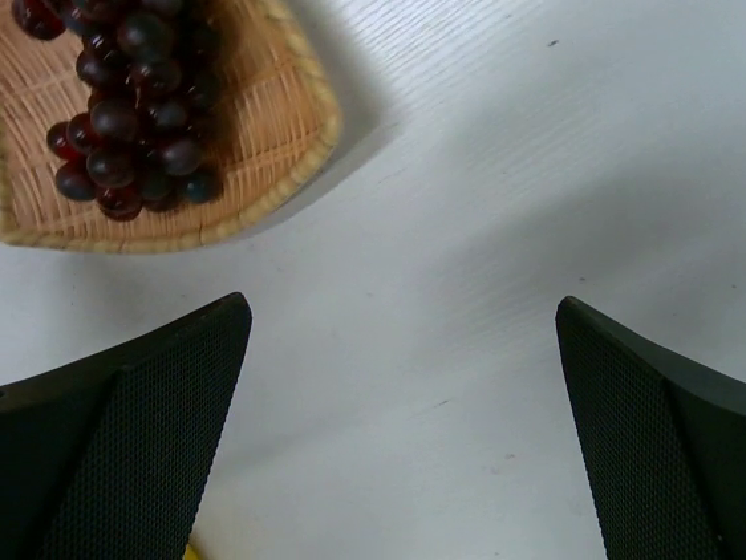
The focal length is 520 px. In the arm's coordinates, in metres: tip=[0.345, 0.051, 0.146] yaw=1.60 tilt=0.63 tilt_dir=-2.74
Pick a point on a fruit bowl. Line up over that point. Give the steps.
Fruit bowl: pixel (280, 112)
Going straight down, the gripper lands at: (477, 209)
Gap right in the image ≈ -0.096 m
Gap up in the image ≈ 0.048 m
Image right, in the arm's axes = (cos(yaw), sin(yaw)) = (cos(1.60), sin(1.60)) = (-0.029, 1.000)
Image up, in the arm's axes = (-sin(yaw), cos(yaw)) = (-1.000, -0.029)
Move = gap right · image right + gap up · image up = -0.096 · (-0.029, 1.000) + 0.048 · (-1.000, -0.029) = (-0.045, -0.097) m
Target = tip + move = (0.345, 0.051) + (-0.045, -0.097) = (0.300, -0.046) m
Length of the move = √((-0.045)² + (-0.097)²) = 0.107 m
Already lined up (within 0.02 m)? 0.107 ≥ 0.02, so no
